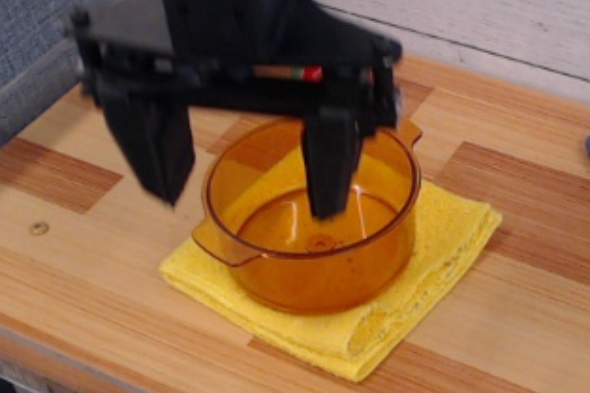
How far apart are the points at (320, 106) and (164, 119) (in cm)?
6.0
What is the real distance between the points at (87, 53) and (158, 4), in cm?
2.7
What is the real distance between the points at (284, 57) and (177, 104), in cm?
4.6
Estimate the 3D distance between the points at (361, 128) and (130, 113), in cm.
7.0
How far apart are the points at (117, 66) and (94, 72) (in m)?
0.01
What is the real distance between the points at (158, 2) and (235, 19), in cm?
4.1
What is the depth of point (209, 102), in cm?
35.2
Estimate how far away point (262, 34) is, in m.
0.32
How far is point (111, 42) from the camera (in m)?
0.34
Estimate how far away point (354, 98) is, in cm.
33.9
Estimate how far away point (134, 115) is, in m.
0.35
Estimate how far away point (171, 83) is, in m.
0.35
